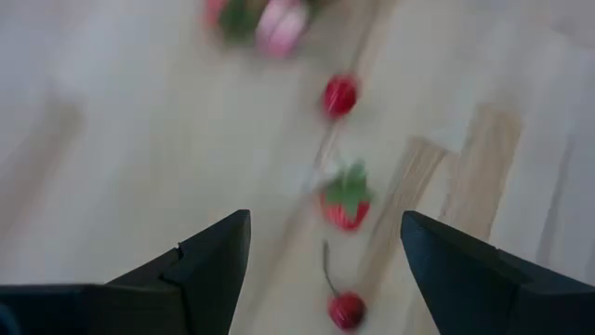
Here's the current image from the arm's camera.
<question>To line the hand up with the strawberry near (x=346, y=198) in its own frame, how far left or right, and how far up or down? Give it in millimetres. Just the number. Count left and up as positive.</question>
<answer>-17, -20</answer>
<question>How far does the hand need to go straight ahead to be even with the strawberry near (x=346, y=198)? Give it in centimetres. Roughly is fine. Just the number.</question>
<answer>6</answer>
